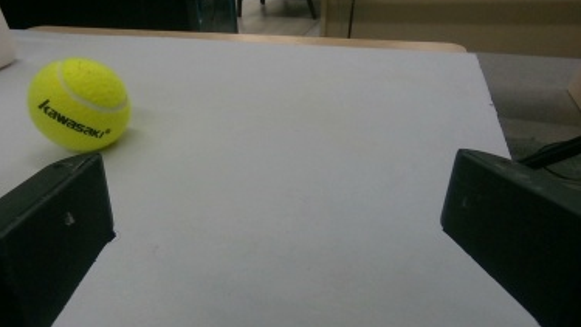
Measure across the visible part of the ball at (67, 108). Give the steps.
True span ≈ 6.2 cm
Edge pixels: (33, 120), (124, 89)
Span in pixels = √((124 - 33)² + (120 - 89)²) = 96 px
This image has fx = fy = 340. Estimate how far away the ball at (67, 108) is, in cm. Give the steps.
Depth = focal length × true span / span in pixels = 340 × 6.2 / 96 = 22.0 cm
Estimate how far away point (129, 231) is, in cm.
18.7
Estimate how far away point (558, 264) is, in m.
0.062
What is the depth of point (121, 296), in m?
0.154
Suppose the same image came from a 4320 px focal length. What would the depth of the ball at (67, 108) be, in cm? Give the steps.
Depth = focal length × true span / span in pixels = 4320 × 6.2 / 96 = 279.0 cm
